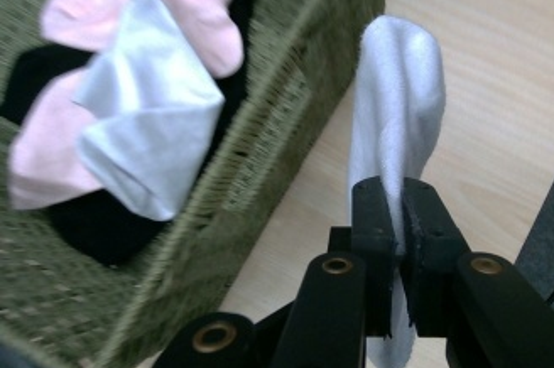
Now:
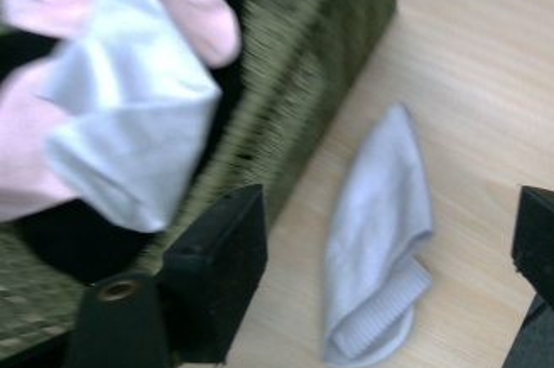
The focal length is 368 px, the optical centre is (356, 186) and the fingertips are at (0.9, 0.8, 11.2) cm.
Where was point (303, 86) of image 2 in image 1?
[298, 95]
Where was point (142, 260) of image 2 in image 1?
[153, 246]
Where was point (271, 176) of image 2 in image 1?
[264, 171]
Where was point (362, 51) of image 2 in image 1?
[350, 65]
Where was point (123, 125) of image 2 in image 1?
[142, 126]
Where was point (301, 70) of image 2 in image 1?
[294, 82]
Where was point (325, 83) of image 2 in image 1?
[312, 94]
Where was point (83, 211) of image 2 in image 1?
[105, 201]
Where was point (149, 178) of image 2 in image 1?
[162, 173]
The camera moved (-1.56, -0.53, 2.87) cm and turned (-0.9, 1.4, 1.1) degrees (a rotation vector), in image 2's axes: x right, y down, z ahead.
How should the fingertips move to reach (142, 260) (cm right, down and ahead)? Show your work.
Same point in image 1: (153, 246)
Lens distortion: small
Corrected for the turn = (153, 246) rotated by (0.9, -1.4, -1.1) degrees = (143, 245)
Shift in y = 245 - 260 = -15 px
Pixels from centre = 245 - 186 = 59 px
Depth = (focal length * move down - pixels from centre * move ahead) / shift = (368 * (-0.53) - 59 * 2.87) / (-15) = (-195.04 - 169.33) / (-15) = -364.37 / (-15) = 24.3 cm
Right of the camera ~ -14.3 cm
Down from the camera ~ 5.0 cm
From the fingertips = (right, down, depth) - fingertips = (-14.3, 5.0, 24.3) - (0.9, 0.8, 11.2) = (-15.2, 4.2, 13.1) cm
Between the fingers? no
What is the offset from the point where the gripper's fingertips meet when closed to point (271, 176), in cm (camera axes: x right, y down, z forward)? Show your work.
Same point in image 1: (264, 171)
Lens distortion: small
Corrected for the turn = (264, 171) rotated by (0.9, -1.4, -1.1) degrees = (254, 167)
Shift in x = 254 - 271 = -17 px
Pixels from centre = 254 - 356 = -102 px
Depth = (focal length * move right - pixels from centre * move ahead) / shift = (368 * (-1.56) - (-102) * 2.87) / (-17) = (-574.08 - (-292.74)) / (-17) = -281.34 / (-17) = 16.5 cm
Right of the camera = (x - centre x) * depth / focal length = (271 - 356) * 16.5 / 368 = -3.8 cm
Down from the camera = (y - centre y) * depth / focal length = (176 - 186) * 16.5 / 368 = -0.4 cm
From the fingertips = (right, down, depth) - fingertips = (-3.8, -0.4, 16.5) - (0.9, 0.8, 11.2) = (-4.7, -1.2, 5.3) cm
Between the fingers? no
